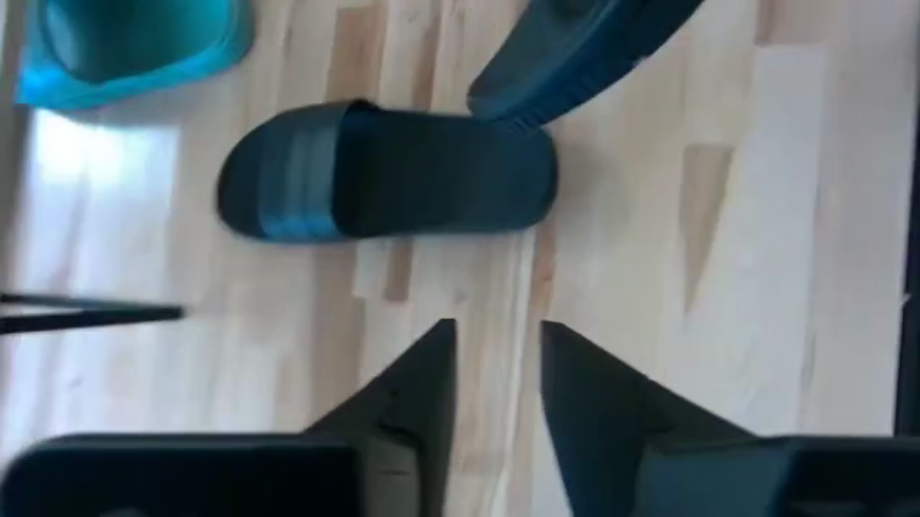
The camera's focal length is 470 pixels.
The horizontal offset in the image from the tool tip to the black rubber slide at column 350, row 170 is 9 centimeters left.
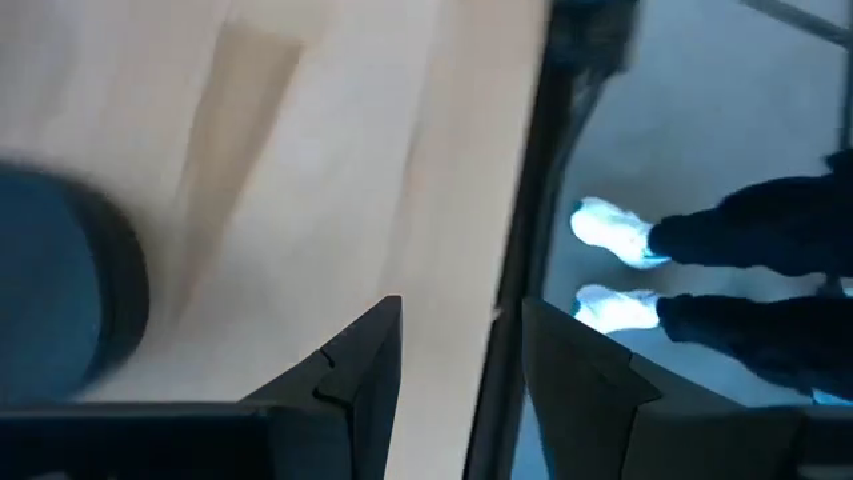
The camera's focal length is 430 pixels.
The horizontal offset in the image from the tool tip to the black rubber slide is 12 centimeters left.
